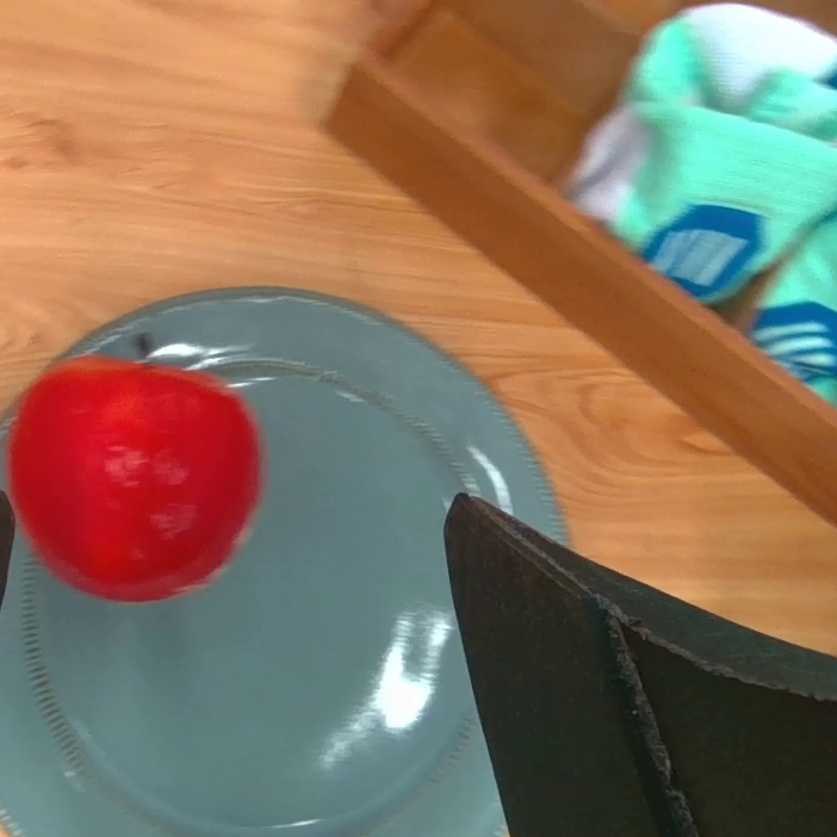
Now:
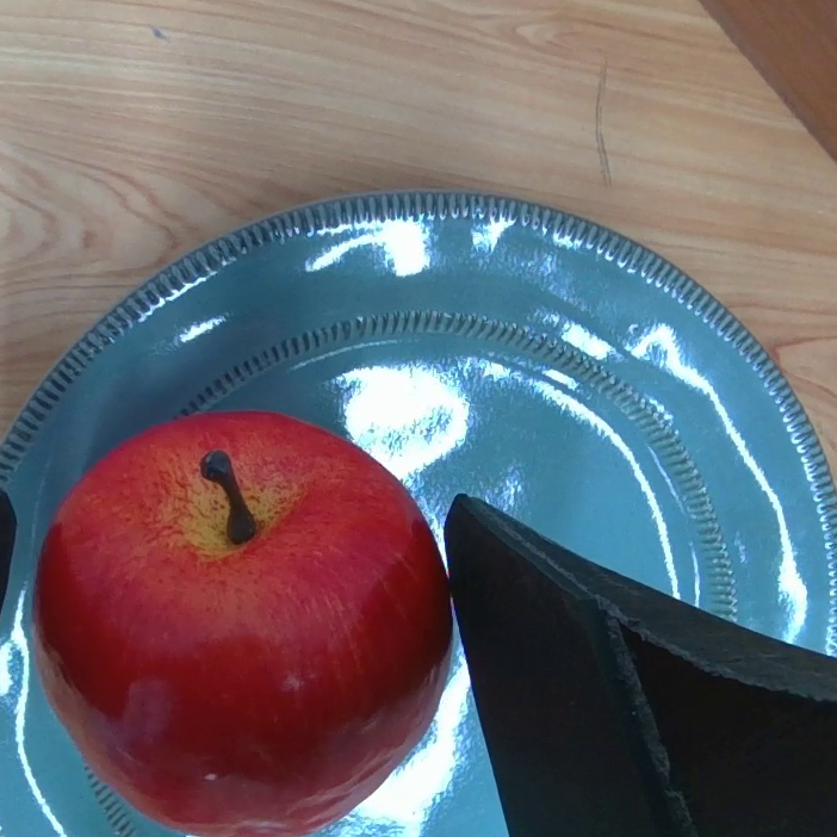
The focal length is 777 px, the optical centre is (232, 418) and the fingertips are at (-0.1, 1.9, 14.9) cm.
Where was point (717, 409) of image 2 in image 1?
[453, 414]
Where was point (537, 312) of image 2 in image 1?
[328, 360]
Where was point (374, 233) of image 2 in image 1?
[215, 315]
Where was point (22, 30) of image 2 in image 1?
out of view
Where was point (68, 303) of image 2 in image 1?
[25, 377]
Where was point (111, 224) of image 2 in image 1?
[49, 329]
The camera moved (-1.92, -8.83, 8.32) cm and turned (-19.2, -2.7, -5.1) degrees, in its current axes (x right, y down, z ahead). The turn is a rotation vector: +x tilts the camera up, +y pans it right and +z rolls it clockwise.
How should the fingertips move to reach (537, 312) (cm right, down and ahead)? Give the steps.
Match in image 1: (328, 360)
Lens distortion: small
With the camera's turn undone = (328, 360) rotated by (19.2, 2.7, 5.1) degrees = (393, 91)
Shift in y = 91 − 312 = -221 px
Pixels from centre = 91 − 418 = -327 px
Depth = (focal length × move down − pixels from centre × move ahead) / shift = (777 × (-8.83) − (-327) × 8.32) / (-221) = (-6860.91 − (-2720.64)) / (-221) = -4140.27 / (-221) = 18.7 cm
Right of the camera = (x − centre x) × depth / focal length = (537 − 232) × 18.7 / 777 = 7.3 cm
Down from the camera = (y − centre y) × depth / focal length = (312 − 418) × 18.7 / 777 = -2.6 cm
From the fingertips = (right, down, depth) − fingertips = (7.3, -2.6, 18.7) − (-0.1, 1.9, 14.9) = (7.4, -4.5, 3.8) cm
Between the fingers? no
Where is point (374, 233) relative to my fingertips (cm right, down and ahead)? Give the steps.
Match in image 1: (215, 315)
Lens distortion: small
With the camera's turn undone = (215, 315) rotated by (19.2, 2.7, 5.1) degrees = (275, 27)
Shift in y = 27 − 233 = -206 px
Pixels from centre = 27 − 418 = -391 px
Depth = (focal length × move down − pixels from centre × move ahead) / shift = (777 × (-8.83) − (-391) × 8.32) / (-206) = (-6860.91 − (-3253.12)) / (-206) = -3607.79 / (-206) = 17.5 cm
Right of the camera = (x − centre x) × depth / focal length = (374 − 232) × 17.5 / 777 = 3.2 cm
Down from the camera = (y − centre y) × depth / focal length = (233 − 418) × 17.5 / 777 = -4.2 cm
From the fingertips = (right, down, depth) − fingertips = (3.2, -4.2, 17.5) − (-0.1, 1.9, 14.9) = (3.3, -6.1, 2.6) cm
Between the fingers? no
